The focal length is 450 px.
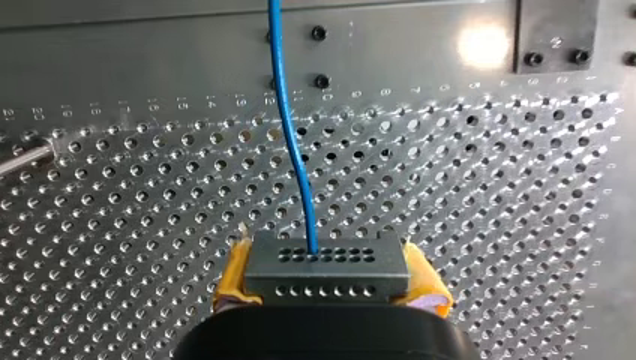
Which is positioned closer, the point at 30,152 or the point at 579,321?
the point at 30,152

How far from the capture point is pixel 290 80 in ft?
1.007

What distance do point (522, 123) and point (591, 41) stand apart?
0.215 ft

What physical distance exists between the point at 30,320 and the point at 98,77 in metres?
0.209

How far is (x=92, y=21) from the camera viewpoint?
293mm

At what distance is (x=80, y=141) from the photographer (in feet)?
1.047

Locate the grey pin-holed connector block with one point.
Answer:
(327, 260)

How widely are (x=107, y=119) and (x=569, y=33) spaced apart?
1.031 ft

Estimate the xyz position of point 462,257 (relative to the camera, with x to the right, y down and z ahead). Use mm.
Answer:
(111, 50, 353)

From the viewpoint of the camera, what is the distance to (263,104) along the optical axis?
0.312 m

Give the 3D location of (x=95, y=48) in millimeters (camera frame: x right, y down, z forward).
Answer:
(-148, -95, 299)

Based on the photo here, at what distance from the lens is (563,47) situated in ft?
0.976

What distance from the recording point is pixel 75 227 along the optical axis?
0.340 metres

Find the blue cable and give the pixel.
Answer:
[293,135]

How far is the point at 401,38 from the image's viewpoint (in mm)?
299

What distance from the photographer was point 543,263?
14.08 inches

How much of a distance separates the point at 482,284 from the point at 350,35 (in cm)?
21.7

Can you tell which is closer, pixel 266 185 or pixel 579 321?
pixel 266 185

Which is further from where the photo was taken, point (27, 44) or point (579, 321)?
point (579, 321)
